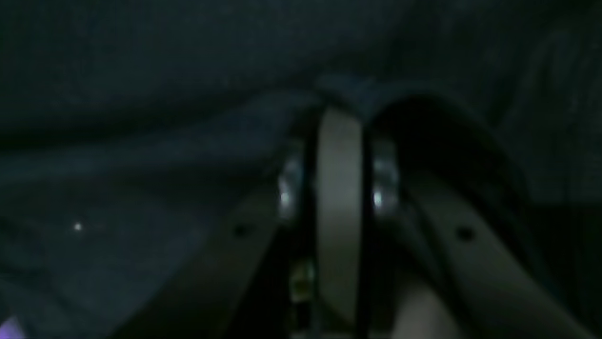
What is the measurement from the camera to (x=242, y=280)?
2.96 inches

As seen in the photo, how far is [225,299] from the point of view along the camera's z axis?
0.071 m

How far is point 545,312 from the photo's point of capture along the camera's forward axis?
0.212 feet

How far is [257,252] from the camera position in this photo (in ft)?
0.266
